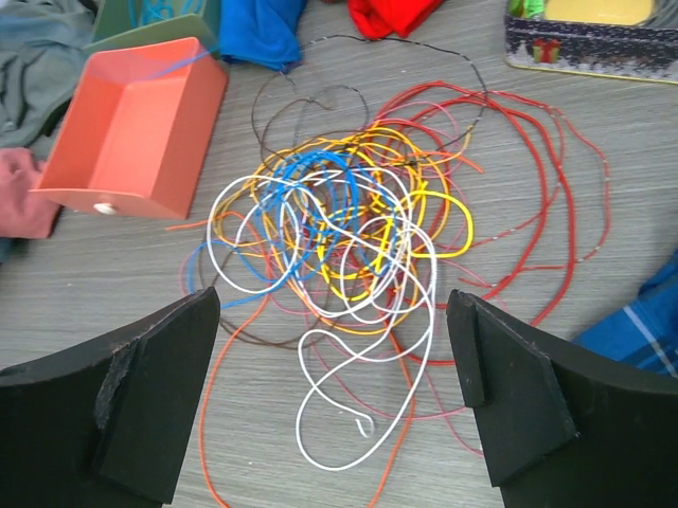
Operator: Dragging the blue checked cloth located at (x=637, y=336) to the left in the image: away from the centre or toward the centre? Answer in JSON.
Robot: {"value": "toward the centre"}
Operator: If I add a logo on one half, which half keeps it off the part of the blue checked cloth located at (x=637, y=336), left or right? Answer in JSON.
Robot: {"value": "left"}
